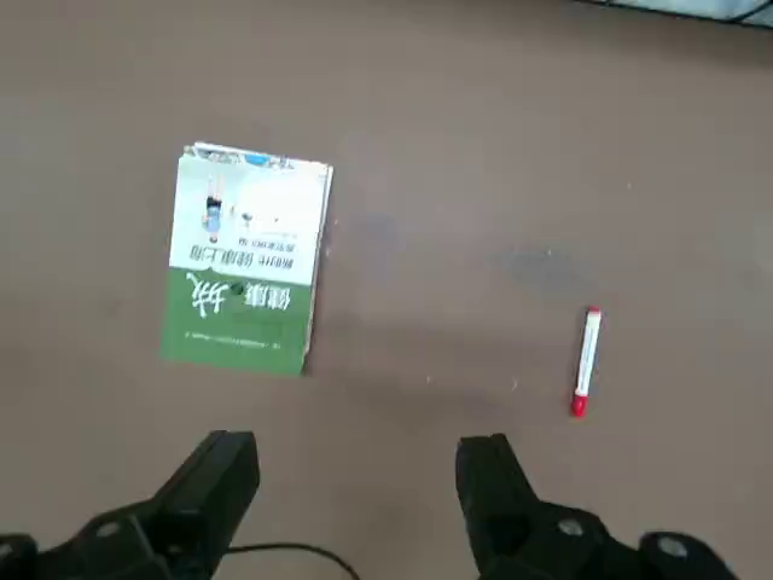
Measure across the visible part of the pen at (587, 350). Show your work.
True span ~ 14.5 cm
Edge pixels: (576, 417), (595, 307)
Span in pixels = sqrt((595 - 576)**2 + (417 - 307)**2) = 112 px
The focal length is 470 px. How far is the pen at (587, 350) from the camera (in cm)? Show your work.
Depth = focal length * true span / span in pixels = 470 * 14.5 / 112 = 60.8 cm
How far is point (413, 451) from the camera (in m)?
0.62
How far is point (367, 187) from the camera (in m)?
0.58
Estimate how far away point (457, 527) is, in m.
0.62
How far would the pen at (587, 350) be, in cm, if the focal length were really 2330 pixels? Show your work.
Depth = focal length * true span / span in pixels = 2330 * 14.5 / 112 = 301.7 cm
